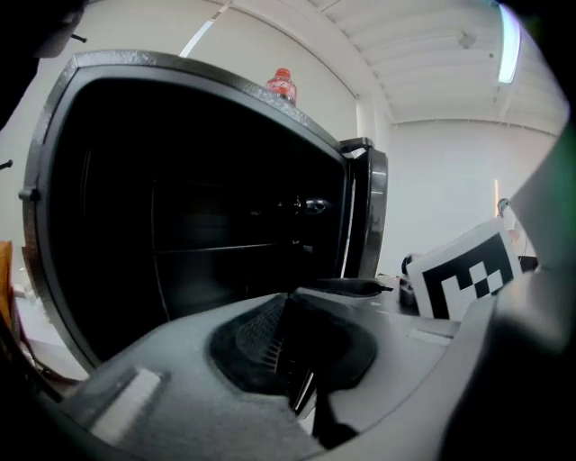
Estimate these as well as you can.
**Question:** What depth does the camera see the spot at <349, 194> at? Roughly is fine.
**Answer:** ~9 inches

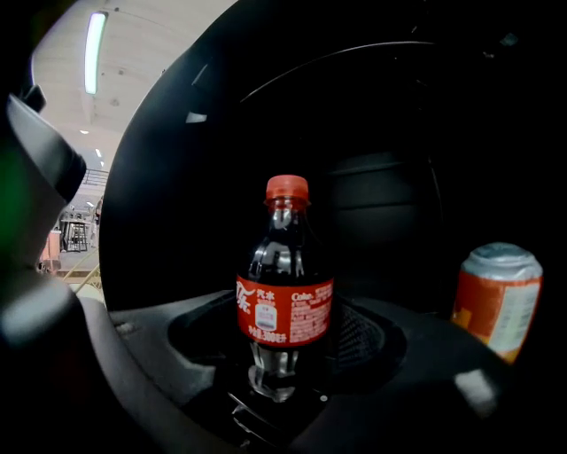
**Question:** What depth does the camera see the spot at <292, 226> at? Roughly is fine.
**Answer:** ~3 inches

